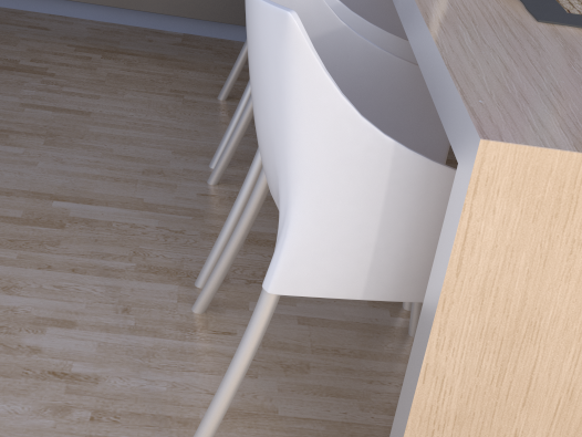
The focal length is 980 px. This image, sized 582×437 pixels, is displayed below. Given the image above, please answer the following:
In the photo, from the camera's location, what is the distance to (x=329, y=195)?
139cm

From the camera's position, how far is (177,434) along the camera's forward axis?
1710 mm

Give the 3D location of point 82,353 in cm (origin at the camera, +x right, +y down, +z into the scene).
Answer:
(-39, 25, 186)

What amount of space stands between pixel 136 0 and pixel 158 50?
207 millimetres

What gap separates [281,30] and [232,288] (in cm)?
92

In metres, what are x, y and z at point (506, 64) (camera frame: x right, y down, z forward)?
(0.32, -0.23, 1.45)

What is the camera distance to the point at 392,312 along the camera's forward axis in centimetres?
214

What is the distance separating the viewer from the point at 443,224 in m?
1.31

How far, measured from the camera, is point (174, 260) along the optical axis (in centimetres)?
219

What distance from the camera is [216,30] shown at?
3.52m

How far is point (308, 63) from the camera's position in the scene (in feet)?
4.26

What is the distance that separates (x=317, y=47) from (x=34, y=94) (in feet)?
4.46

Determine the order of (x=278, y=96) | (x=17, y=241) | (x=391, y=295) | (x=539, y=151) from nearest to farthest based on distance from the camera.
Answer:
(x=539, y=151)
(x=278, y=96)
(x=391, y=295)
(x=17, y=241)

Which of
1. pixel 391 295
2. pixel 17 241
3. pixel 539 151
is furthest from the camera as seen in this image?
pixel 17 241

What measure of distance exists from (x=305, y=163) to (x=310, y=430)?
60 cm

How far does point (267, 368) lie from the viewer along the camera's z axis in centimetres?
190

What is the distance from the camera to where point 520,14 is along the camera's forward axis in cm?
172

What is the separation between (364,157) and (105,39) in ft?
7.14

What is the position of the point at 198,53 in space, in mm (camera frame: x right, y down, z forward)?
(-318, -567, 3360)

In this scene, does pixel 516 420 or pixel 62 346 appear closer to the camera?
pixel 516 420

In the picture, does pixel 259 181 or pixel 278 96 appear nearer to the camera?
pixel 278 96

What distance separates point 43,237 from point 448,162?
1.24 m
